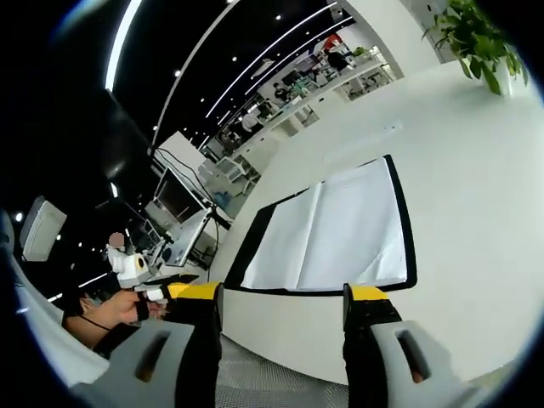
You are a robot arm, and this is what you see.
Can you tell how far the pages @ [340, 230] is from the camera? A rough figure will do.
Answer: 0.32 meters
Give me the range from the camera to point [308, 277]. A rough figure will do.
Answer: 0.30 meters
Guess how far point [377, 152] is from the lens. A rough figure will do.
Answer: 0.41 meters
I'm trying to figure out how much farther back point [235, 157] is than point [335, 227]. Any idea? A rough figure will do.
Answer: 3.04 meters
Depth reading at point [280, 257]? A rough figure will do.
Answer: 0.39 meters
Let me know the depth of point [298, 68]. A rough figure will do.
Answer: 3.85 meters
